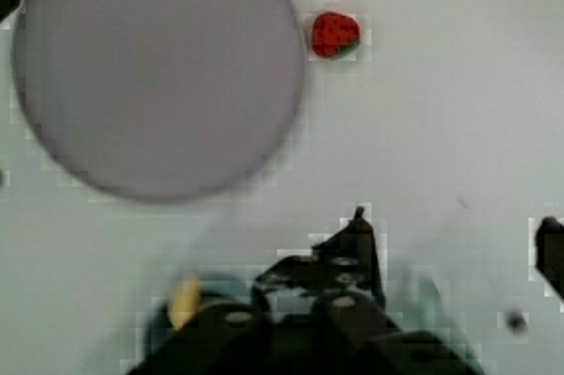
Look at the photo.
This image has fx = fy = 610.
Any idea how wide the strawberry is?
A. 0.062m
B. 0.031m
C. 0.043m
C
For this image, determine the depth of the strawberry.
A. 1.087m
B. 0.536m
B
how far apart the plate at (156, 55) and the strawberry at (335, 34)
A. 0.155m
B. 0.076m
A
